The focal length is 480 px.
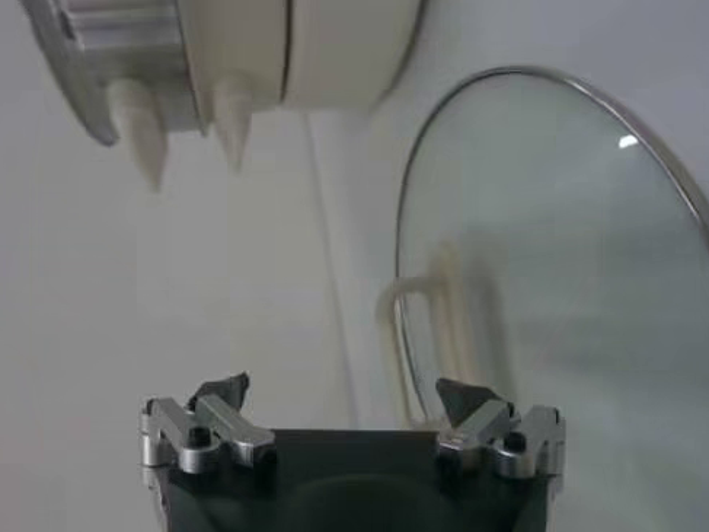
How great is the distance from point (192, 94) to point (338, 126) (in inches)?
9.64

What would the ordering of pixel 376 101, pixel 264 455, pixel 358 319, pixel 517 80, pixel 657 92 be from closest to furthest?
pixel 264 455 < pixel 657 92 < pixel 517 80 < pixel 376 101 < pixel 358 319

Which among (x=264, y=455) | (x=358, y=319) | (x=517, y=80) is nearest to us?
(x=264, y=455)

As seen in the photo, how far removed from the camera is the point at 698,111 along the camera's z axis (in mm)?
162

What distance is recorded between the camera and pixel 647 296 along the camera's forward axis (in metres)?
0.191

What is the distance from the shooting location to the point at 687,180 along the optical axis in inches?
6.60

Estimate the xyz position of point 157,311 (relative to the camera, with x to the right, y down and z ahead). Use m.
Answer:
(-0.256, 0.059, 0.607)

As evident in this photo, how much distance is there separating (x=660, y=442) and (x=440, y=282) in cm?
17.4

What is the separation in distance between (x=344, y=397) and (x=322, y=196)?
27.6 cm

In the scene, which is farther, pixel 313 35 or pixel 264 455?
pixel 313 35

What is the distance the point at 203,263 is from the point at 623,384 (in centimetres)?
52.2

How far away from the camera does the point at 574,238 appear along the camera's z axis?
221 mm

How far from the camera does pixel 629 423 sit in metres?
0.209

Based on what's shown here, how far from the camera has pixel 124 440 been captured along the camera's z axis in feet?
1.945

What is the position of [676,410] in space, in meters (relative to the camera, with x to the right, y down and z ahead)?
(0.121, 0.055, 0.188)

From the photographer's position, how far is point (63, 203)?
1.909 feet

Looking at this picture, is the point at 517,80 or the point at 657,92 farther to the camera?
the point at 517,80

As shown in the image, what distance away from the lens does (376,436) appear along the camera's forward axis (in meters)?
0.173

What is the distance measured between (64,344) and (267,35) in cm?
49.4

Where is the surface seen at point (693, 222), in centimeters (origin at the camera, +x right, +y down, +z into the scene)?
(11.5, -1.5, 16.9)

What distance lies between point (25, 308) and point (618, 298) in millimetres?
636

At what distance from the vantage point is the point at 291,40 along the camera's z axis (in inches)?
11.37

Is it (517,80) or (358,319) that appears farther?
(358,319)
